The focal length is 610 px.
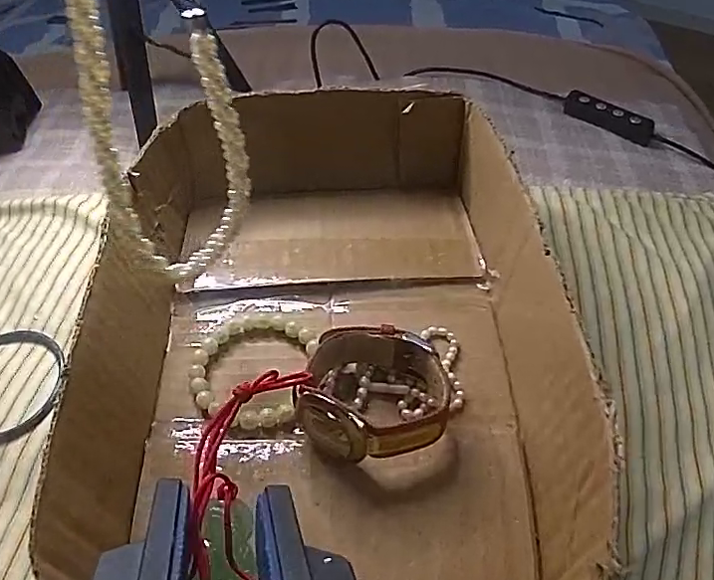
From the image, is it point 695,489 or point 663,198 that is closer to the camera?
point 695,489

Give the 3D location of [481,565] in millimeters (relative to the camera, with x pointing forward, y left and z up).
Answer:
(202, -49, -96)

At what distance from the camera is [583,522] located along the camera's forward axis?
17.9cm

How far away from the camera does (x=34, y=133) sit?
17.09 inches

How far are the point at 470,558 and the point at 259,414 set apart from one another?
0.334 feet

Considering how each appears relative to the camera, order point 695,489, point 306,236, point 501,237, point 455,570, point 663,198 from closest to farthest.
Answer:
point 455,570
point 695,489
point 501,237
point 306,236
point 663,198

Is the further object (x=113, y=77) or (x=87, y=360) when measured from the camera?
(x=113, y=77)

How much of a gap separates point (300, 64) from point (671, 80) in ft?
1.120

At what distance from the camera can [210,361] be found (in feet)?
0.878

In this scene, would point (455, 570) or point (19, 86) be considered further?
point (19, 86)

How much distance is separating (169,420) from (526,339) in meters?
0.153

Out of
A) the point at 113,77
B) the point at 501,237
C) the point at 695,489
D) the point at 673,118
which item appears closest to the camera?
the point at 695,489

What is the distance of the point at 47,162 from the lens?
0.400m

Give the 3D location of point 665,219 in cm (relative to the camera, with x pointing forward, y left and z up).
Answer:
(33.4, -18.8, 4.4)

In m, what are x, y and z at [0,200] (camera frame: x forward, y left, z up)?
(0.369, 0.242, 0.067)

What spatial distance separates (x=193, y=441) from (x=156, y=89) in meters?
0.343

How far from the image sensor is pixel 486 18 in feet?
1.944

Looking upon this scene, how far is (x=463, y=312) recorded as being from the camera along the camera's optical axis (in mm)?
286

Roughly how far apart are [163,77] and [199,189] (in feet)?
0.672

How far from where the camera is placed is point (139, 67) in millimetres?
379

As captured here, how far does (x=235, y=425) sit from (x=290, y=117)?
6.65 inches

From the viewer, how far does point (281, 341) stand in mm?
275

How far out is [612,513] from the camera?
6.14 inches
